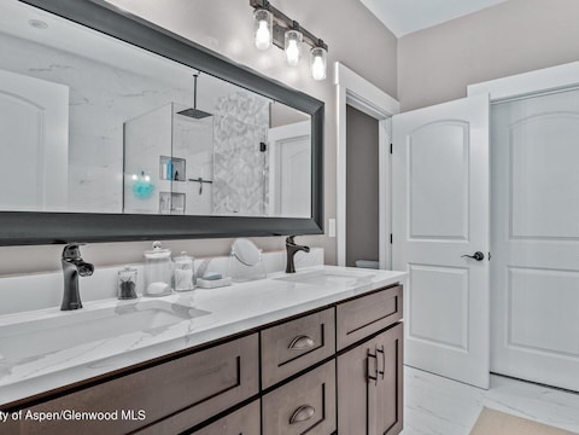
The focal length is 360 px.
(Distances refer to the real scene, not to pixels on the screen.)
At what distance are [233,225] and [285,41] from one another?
981mm

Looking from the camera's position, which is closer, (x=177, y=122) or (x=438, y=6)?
(x=177, y=122)

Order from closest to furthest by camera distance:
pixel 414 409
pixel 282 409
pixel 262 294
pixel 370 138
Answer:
pixel 282 409
pixel 262 294
pixel 414 409
pixel 370 138

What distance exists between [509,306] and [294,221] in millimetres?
1775

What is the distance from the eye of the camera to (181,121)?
1.40m

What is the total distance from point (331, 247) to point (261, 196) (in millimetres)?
681

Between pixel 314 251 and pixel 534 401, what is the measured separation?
1680mm

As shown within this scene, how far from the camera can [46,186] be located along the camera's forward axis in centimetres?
106

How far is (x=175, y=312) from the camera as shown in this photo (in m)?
1.09

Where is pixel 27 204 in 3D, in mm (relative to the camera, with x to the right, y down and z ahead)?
(-710, -34, 1025)

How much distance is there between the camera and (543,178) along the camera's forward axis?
2.41 m

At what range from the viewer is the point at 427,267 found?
2686 millimetres

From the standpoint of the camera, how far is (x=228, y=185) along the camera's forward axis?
1581mm

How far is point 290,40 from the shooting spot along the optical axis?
1820 millimetres

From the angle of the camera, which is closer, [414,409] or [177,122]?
[177,122]

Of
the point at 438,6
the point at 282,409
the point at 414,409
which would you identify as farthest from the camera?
the point at 438,6

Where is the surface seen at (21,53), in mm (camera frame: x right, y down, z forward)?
(-724, -442, 1023)

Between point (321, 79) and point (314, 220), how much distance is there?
0.78 meters

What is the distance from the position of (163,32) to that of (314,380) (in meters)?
1.31

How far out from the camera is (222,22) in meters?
1.57

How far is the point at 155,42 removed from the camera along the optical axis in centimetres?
131

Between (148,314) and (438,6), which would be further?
(438,6)

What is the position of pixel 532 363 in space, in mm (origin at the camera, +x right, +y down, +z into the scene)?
(1673, 1000, 2433)
